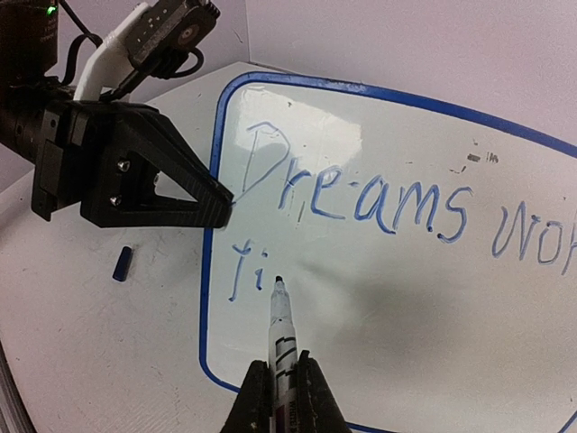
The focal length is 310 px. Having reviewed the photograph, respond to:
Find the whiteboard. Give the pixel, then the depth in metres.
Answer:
(405,361), 0.156 metres

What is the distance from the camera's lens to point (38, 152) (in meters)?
0.13

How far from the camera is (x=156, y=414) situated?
20.9 centimetres

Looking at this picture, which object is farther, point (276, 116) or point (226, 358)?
point (226, 358)

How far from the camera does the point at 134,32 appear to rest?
0.13 m

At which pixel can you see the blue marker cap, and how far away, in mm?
(121,264), 308 mm

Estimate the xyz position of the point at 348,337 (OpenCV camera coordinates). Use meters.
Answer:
(0.038, 0.069, 0.164)

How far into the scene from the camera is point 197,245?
1.088 feet

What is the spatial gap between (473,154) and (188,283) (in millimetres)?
271

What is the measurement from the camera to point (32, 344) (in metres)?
0.24

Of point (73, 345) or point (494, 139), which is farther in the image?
point (73, 345)

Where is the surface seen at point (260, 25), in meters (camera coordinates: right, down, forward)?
(-0.054, -0.483, 0.689)

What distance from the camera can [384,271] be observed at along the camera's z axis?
150 mm

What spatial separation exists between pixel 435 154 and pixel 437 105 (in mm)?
23

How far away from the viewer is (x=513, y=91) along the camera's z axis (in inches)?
15.42

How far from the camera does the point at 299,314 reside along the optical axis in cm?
17.0

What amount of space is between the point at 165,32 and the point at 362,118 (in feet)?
0.36

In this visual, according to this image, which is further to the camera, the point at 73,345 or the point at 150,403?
the point at 73,345

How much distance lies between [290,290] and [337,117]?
9.4 cm
